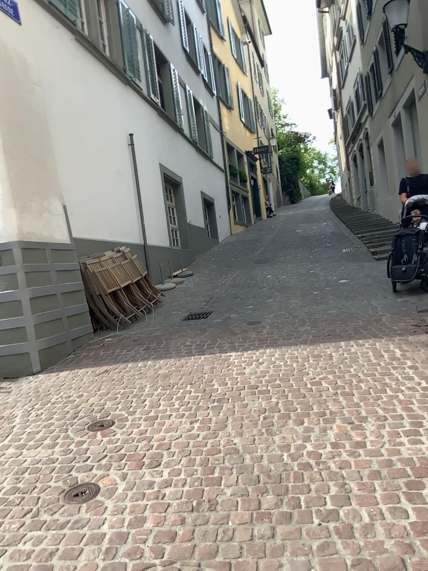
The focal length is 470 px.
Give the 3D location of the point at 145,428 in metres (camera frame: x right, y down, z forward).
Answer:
(-0.45, 0.99, 3.17)

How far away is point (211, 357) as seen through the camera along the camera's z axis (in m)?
4.50

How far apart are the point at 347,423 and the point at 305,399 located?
18.2 inches

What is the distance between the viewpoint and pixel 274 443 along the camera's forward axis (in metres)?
2.77

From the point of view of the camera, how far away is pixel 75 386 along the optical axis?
13.5 feet

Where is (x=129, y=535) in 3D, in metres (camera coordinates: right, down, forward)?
(-0.37, 1.15, 2.13)

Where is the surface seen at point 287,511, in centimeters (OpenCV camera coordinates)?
(34, 106, 217)

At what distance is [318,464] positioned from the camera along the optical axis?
8.26 feet

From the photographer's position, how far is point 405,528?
1992mm

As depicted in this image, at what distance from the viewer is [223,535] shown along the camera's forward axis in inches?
81.1

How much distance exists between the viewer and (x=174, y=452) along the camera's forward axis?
9.20ft

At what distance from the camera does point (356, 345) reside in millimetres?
4375

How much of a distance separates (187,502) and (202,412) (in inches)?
39.2

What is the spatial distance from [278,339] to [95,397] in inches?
77.6

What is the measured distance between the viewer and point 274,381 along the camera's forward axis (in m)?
3.73

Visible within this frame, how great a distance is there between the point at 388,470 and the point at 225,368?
192cm
